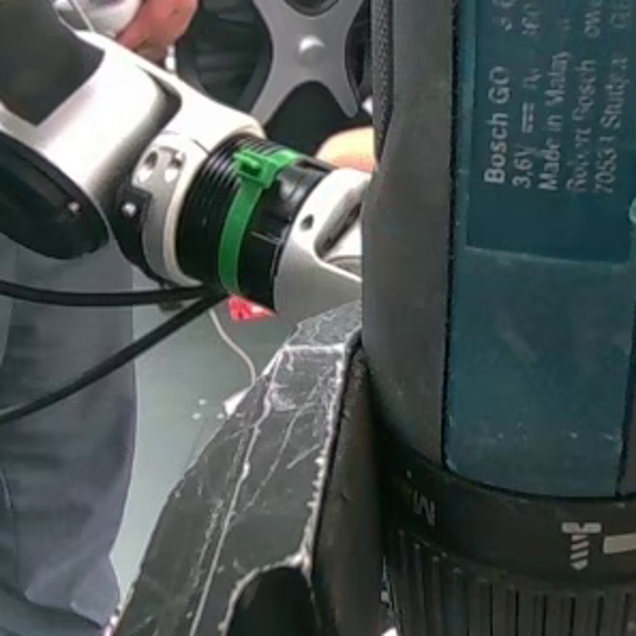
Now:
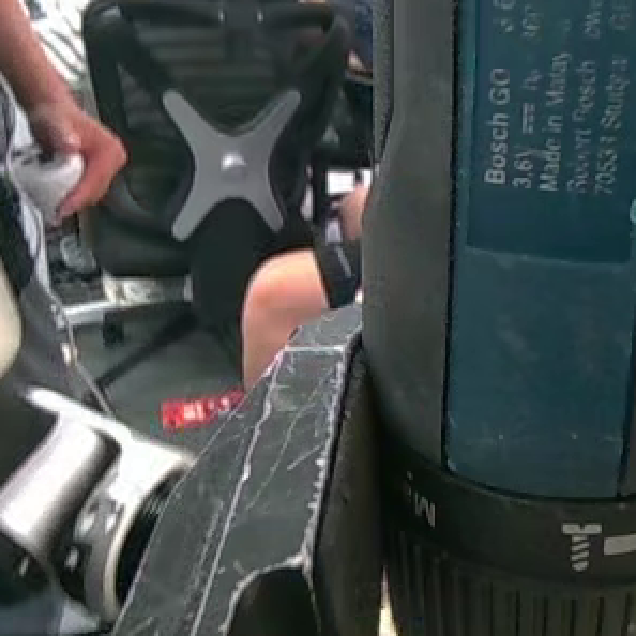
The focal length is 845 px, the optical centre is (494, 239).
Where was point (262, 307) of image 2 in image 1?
hidden
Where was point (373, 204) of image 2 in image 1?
on the gripper
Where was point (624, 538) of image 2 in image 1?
on the gripper
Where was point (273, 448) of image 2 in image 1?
on the gripper
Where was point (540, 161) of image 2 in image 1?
moved
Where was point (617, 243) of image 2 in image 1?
moved
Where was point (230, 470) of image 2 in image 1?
on the gripper
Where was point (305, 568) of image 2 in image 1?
on the gripper
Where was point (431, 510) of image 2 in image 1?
on the gripper
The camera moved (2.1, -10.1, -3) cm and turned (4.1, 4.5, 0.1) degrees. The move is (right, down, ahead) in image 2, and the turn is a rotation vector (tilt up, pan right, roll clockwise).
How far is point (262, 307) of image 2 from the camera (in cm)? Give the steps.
In image 1: hidden, so can't triangulate
Depth ~ 130.5 cm
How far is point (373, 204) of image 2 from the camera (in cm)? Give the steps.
In image 1: it moves with the camera, so can't triangulate
Depth ~ 7.3 cm
